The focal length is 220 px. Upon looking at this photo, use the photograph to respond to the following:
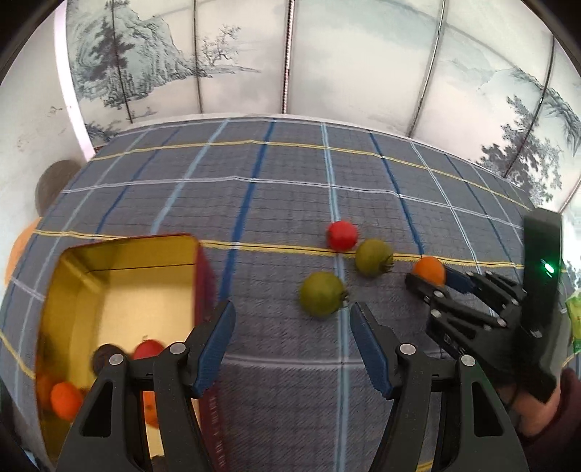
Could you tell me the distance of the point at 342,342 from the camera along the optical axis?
16.7 centimetres

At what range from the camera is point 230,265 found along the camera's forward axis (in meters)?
0.20

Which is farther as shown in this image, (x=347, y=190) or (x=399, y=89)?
(x=399, y=89)

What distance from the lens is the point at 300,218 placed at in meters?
0.25

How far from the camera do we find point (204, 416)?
93 millimetres

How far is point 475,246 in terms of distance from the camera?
243 millimetres

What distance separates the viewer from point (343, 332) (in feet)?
0.57

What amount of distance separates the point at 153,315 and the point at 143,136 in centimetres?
43.0

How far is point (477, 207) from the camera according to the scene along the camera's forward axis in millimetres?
301

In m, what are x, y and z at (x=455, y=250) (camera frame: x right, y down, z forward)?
(0.215, 0.006, 0.234)

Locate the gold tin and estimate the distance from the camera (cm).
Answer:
[127, 243], 15.8 cm

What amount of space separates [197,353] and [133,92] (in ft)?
4.52

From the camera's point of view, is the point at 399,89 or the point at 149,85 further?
the point at 149,85

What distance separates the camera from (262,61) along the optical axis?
0.60 m

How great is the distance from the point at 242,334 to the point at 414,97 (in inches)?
34.63

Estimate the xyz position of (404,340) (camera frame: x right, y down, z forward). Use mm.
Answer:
(101, 85, 167)

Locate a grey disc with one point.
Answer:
(50, 189)

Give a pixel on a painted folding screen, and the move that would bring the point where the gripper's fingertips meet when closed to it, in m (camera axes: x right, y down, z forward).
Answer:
(290, 54), offset (-0.001, -0.667, 0.407)

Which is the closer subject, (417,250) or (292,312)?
(292,312)

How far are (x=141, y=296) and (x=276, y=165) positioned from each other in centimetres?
24.5
